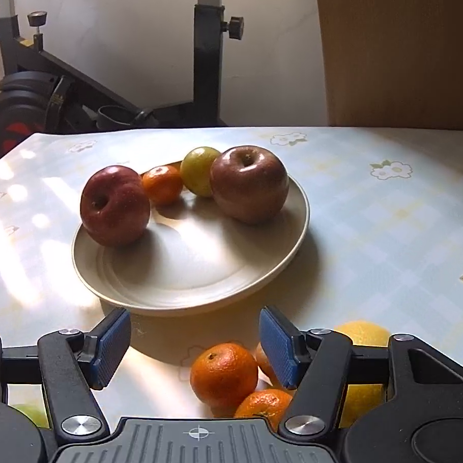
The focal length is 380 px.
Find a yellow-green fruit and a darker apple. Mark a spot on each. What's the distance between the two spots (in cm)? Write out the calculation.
Yellow-green fruit: at (200, 170), depth ≈ 33.8 cm
Darker apple: at (248, 182), depth ≈ 28.4 cm
Offset across the image ≈ 3.9 cm
Depth offset = 33.8 − 28.4 = 5.4 cm
Total distance = √(offset across the image² + depth offset²) = √(3.9² + 5.4²) = 6.7 cm
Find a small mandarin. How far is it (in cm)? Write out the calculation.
Pixel: (163, 185)
Edges: (157, 166), (168, 204)
Size in the image = √((168 − 157)² + (204 − 166)²) = 40 px
Actual size ≈ 3.7 cm
Depth = focal length × actual size / size in the image = 380 × 3.7 / 40 = 35.1 cm
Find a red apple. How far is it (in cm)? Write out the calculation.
Pixel: (115, 205)
Edges: (100, 170), (128, 244)
Size in the image = √((128 − 100)² + (244 − 170)²) = 79 px
Actual size ≈ 6.6 cm
Depth = focal length × actual size / size in the image = 380 × 6.6 / 79 = 31.7 cm
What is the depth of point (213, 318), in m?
0.254
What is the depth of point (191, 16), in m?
0.980
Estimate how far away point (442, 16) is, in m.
0.331
